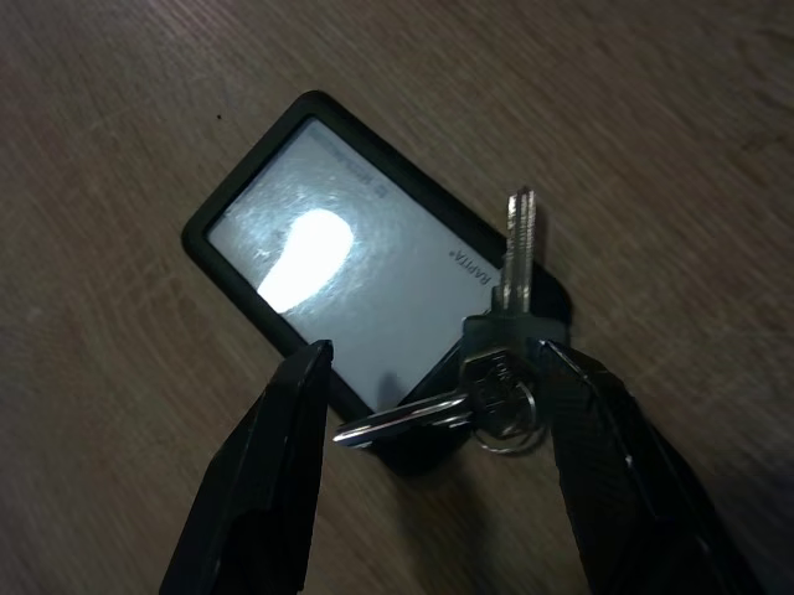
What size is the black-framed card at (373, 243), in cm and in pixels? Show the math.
Actual size: about 6.7 cm
Endpoints: (279, 349), (431, 179)
Size in the image = sqrt((431 - 279)^2 + (349 - 179)^2) = 228 px
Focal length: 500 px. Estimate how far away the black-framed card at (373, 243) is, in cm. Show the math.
Depth = focal length * actual size / size in the image = 500 * 6.7 / 228 = 14.7 cm
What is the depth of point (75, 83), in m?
0.192
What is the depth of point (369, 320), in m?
0.143
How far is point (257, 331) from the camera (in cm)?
15.4
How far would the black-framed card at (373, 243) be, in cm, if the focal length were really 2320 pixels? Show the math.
Depth = focal length * actual size / size in the image = 2320 * 6.7 / 228 = 68.2 cm
